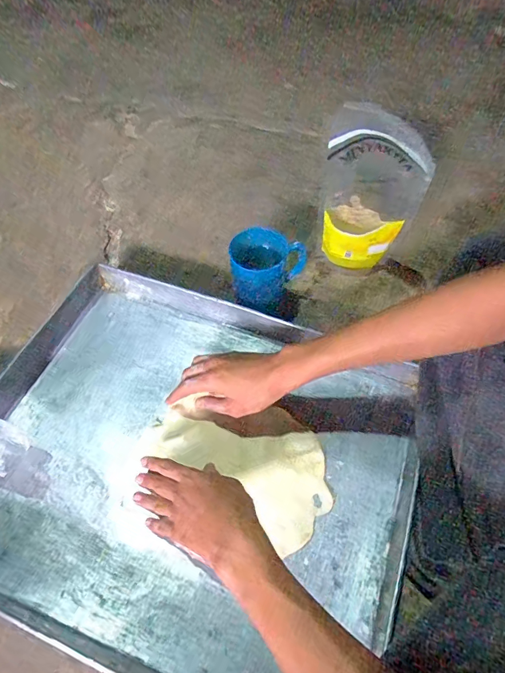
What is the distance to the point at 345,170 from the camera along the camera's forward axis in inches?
22.35

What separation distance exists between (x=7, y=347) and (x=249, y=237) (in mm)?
383

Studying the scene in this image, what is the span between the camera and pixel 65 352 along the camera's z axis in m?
0.57

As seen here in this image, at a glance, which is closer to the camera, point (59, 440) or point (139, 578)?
point (139, 578)

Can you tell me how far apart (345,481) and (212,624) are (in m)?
0.21

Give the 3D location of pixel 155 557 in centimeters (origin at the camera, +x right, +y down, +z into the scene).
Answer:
(-10.7, 24.5, 44.6)

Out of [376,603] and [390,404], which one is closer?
[376,603]

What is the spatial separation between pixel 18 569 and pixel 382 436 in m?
0.45

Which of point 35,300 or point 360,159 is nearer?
point 360,159

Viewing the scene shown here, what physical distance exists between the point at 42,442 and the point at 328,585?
0.38 metres

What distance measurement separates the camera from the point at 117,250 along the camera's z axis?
0.69 meters

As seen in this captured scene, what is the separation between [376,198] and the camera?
598mm

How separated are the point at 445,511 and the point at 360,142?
0.45 m

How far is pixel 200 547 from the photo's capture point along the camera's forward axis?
0.36 metres

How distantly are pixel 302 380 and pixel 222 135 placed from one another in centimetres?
63.3

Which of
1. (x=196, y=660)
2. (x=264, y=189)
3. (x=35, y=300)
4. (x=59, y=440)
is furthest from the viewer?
(x=264, y=189)

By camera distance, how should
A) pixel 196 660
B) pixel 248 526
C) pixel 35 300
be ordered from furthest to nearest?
pixel 35 300, pixel 196 660, pixel 248 526

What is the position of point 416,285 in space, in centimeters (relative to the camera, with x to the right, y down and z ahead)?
(26.9, -8.4, 66.0)

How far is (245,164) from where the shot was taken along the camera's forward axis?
80.8 cm

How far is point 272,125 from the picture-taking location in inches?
34.32

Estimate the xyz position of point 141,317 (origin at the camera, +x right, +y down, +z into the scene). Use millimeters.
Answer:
(-168, -29, 611)

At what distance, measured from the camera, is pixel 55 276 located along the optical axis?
26.10 inches

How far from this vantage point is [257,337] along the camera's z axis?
59.2 centimetres
